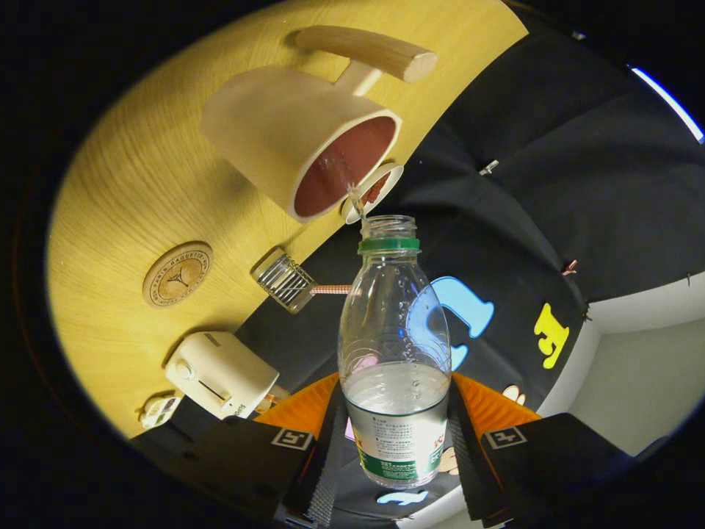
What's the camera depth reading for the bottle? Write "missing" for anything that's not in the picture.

Its depth is about 10.1 centimetres.

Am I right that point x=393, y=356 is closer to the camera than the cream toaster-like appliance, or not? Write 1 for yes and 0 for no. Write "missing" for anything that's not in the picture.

1

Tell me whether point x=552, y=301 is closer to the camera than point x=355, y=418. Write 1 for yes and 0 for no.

0

